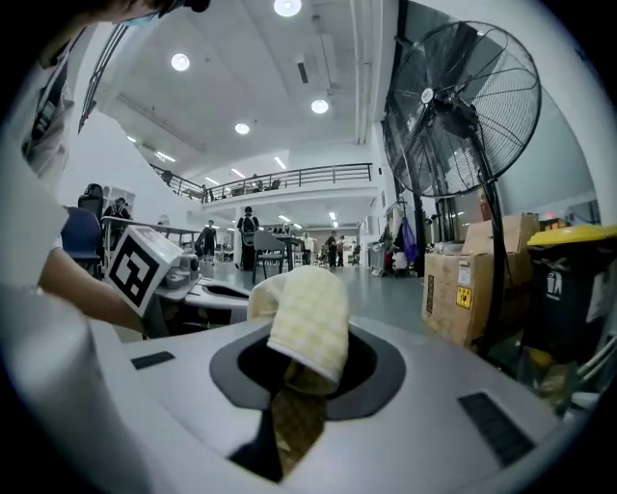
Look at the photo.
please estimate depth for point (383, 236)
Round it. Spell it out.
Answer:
Twelve feet.
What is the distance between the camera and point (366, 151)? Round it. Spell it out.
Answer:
Seventeen feet.
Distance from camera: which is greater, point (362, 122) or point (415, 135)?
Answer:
Point (362, 122).
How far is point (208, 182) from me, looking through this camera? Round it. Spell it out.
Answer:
Twenty-one feet.
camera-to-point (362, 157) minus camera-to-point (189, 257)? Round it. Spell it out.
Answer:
Sixteen feet.
